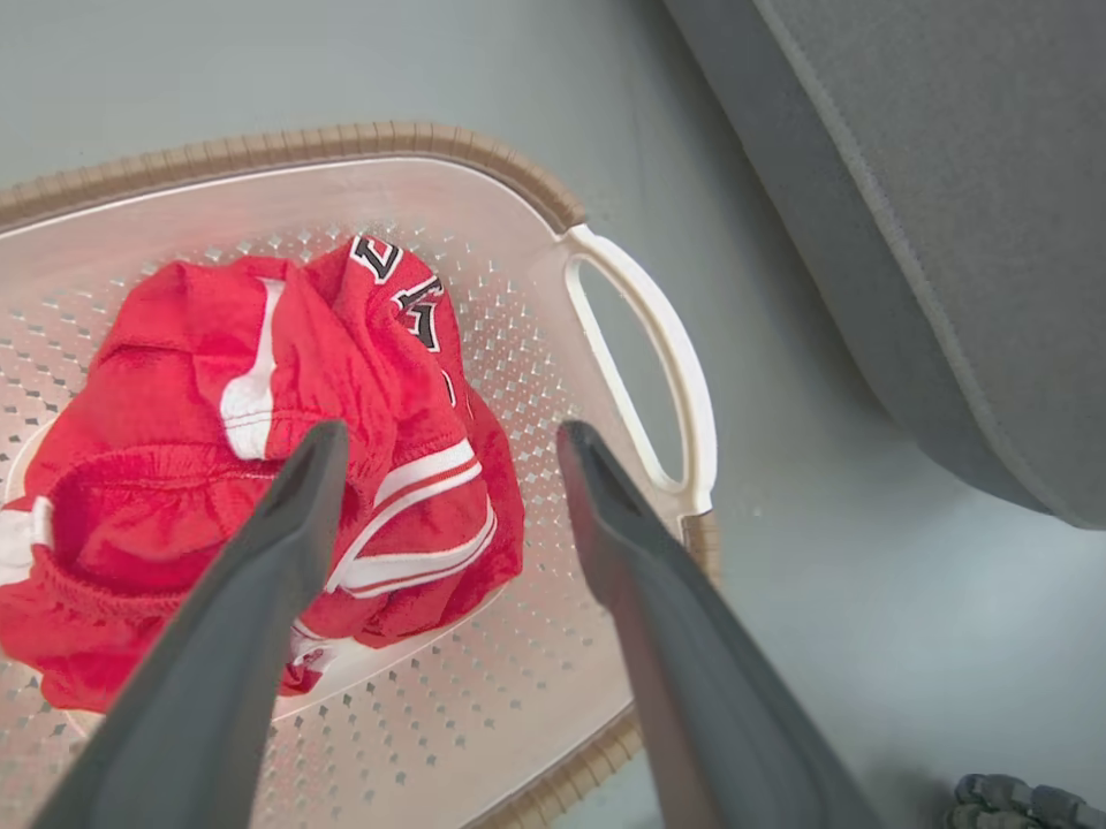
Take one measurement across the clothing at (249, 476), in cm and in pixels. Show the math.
Physical span ~ 23.2 cm
Endpoints: (1, 511), (507, 441)
Span in pixels = sqrt((507 - 1)**2 + (511 - 441)**2) = 511 px
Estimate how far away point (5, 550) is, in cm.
22.8
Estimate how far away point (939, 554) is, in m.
0.405
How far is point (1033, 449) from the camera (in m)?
0.268
